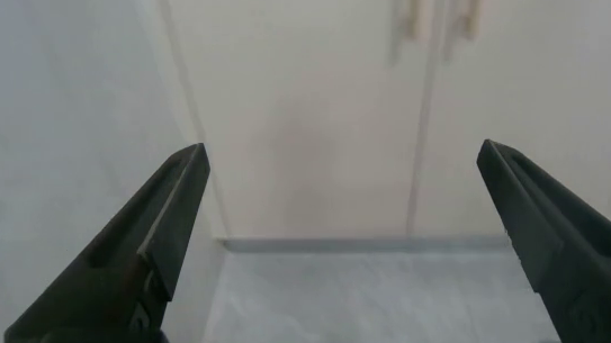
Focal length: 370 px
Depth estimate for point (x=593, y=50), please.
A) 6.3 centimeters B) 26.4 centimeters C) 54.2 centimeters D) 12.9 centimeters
C
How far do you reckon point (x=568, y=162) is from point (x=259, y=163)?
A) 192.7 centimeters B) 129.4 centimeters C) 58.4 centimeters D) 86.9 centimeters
C
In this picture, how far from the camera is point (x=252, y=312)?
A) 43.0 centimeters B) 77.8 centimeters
B
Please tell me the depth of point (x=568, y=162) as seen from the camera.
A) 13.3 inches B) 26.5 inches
B
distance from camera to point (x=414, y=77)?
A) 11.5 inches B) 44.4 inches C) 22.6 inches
C
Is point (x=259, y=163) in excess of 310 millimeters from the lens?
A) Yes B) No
A
